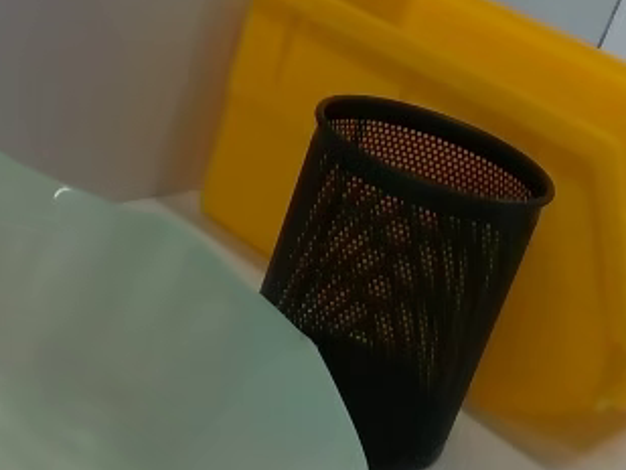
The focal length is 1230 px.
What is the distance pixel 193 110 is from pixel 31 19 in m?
0.117

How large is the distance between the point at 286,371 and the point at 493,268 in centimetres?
8.2

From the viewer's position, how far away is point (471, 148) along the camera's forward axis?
1.424ft

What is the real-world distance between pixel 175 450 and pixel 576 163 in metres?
0.169

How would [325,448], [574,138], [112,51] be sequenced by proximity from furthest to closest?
[112,51], [574,138], [325,448]

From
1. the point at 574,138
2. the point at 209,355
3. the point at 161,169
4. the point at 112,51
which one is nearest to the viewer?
the point at 209,355

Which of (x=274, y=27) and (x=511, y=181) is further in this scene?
(x=274, y=27)

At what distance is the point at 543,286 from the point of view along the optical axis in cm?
44.3

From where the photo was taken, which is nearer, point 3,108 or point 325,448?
point 325,448

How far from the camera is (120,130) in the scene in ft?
1.688

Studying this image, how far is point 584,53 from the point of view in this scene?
562 millimetres

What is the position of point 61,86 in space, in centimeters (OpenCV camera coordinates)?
(-9.7, -5.8, 47.3)

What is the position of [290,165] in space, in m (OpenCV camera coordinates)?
(-0.009, -0.029, 0.512)

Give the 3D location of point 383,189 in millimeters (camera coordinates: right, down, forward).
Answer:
(21, -14, 373)

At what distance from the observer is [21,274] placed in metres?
0.385

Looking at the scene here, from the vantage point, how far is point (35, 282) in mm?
385

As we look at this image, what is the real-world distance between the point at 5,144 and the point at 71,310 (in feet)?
0.348

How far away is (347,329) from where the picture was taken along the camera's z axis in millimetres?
395

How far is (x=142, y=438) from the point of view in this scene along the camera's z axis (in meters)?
0.368

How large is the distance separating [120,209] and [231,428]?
3.34 inches

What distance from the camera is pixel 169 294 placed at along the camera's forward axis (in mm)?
380

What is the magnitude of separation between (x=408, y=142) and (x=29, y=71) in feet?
0.469
